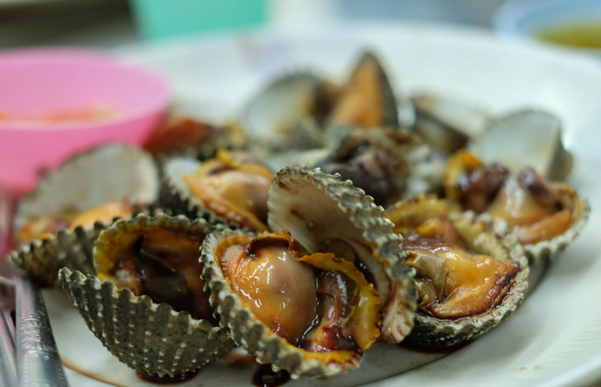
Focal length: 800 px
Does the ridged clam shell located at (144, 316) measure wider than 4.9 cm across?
nope
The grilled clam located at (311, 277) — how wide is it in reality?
roughly 4.9 cm
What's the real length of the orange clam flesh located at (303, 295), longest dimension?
That's around 4.2 cm.
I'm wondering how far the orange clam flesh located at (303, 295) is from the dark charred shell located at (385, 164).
6.6 cm
